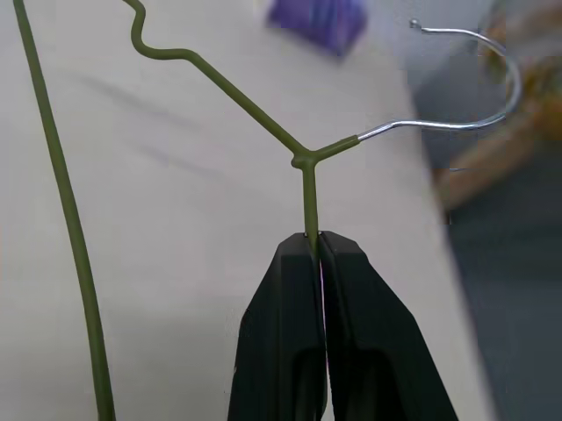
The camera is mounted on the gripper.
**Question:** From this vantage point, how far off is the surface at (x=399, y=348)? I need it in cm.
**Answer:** 6.1 cm

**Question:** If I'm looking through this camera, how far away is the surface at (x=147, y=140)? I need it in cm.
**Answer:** 20.8 cm

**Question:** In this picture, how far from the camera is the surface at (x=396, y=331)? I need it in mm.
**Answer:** 63 mm

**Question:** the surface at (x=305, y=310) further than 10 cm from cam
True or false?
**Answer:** False

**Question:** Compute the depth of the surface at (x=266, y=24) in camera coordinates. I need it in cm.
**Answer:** 36.6 cm

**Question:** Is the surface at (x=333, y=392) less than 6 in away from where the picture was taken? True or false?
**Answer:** True

